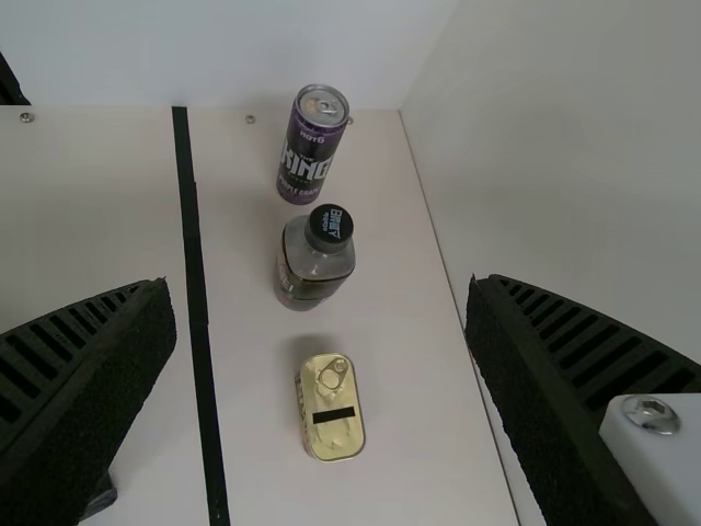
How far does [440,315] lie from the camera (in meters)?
0.54

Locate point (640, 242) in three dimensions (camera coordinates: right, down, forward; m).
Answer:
(0.221, -0.015, 0.326)

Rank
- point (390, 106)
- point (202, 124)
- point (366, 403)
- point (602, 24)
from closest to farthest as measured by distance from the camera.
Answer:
point (602, 24) → point (366, 403) → point (202, 124) → point (390, 106)

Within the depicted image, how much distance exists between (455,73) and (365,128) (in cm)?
15.4

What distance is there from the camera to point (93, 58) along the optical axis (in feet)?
1.53

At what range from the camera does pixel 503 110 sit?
448 mm

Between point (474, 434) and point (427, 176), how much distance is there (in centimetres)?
33.5

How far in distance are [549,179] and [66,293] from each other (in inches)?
19.34

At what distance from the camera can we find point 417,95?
1.975ft

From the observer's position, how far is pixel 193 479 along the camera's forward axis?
405mm

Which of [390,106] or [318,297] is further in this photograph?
[390,106]

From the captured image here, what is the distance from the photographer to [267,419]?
0.44 m

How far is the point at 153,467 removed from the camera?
0.40 m

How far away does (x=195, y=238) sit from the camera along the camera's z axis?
0.49 meters

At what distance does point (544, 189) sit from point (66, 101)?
21.60 inches

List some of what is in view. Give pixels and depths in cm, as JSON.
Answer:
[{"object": "can", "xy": [310, 147], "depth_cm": 44.2}, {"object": "bottle", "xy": [315, 263], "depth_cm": 38.1}, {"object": "SPAM tin", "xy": [332, 411], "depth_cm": 42.0}]

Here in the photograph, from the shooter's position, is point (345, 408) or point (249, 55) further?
point (249, 55)

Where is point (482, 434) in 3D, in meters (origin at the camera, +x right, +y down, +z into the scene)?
(0.153, 0.200, 0.499)
